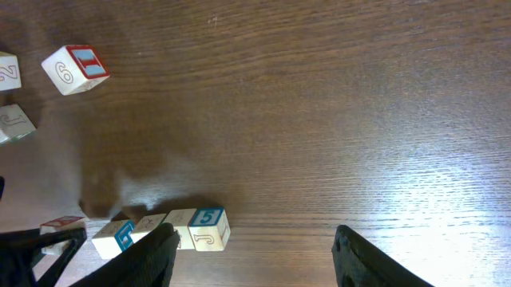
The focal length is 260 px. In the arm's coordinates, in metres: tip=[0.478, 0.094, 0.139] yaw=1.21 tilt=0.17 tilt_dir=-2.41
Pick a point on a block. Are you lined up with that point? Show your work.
Block: at (75, 68)
Going straight down, the gripper lands at: (279, 126)
Error right in the picture ≈ -0.164 m
Error up in the picture ≈ 0.050 m
Picture right, in the arm's axes = (cos(yaw), sin(yaw)) = (cos(1.21), sin(1.21)) = (0.353, 0.936)
Picture up, in the arm's axes = (-sin(yaw), cos(yaw)) = (-0.936, 0.353)
Move = error right · picture right + error up · picture up = -0.164 · (0.353, 0.936) + 0.050 · (-0.936, 0.353) = (-0.105, -0.136) m
Goal = tip + move = (0.478, 0.094) + (-0.105, -0.136) = (0.373, -0.042) m
Length of the move = √((-0.105)² + (-0.136)²) = 0.172 m
Lined up (within 0.02 m)? 0.172 ≥ 0.02, so no
